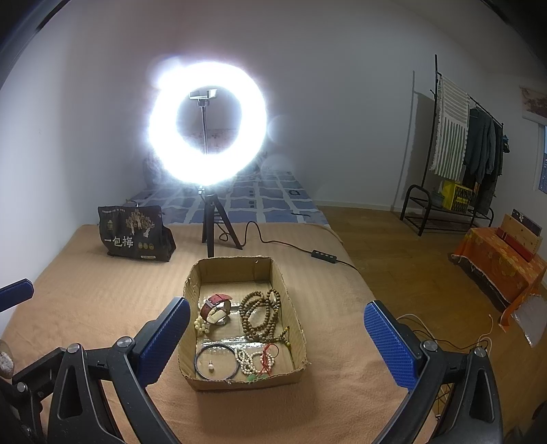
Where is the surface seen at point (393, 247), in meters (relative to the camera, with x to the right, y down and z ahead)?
(0.830, 0.073, 1.312)

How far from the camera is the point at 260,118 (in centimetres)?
36.9

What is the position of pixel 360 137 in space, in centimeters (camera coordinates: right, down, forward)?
(74.8, -87.3, 158.7)

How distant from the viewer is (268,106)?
1.396 meters

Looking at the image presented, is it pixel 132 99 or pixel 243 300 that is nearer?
pixel 243 300

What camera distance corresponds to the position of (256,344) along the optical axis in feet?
1.027

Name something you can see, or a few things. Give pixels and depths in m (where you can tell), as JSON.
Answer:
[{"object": "small tripod", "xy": [210, 222], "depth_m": 0.486}, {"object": "red-strapped watch", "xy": [213, 303], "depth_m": 0.317}, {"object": "shallow cardboard box", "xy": [296, 321], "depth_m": 0.298}, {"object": "black snack bag", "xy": [134, 232], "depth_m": 0.463}, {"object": "small pearl", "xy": [211, 367], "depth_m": 0.262}, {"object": "orange-draped stand", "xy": [502, 260]}]

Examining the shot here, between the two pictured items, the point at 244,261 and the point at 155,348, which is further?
the point at 244,261

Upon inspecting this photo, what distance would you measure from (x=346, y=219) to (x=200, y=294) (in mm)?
1505

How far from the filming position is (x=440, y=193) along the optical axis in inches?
58.92

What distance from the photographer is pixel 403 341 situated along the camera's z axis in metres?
0.068

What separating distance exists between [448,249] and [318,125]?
1519mm

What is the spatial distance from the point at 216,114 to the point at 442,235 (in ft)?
7.413

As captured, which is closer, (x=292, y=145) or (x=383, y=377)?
(x=383, y=377)

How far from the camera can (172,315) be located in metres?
0.084

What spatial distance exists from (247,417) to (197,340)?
154mm

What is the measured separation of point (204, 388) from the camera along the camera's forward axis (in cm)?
21.8

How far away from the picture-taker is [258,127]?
37.7cm
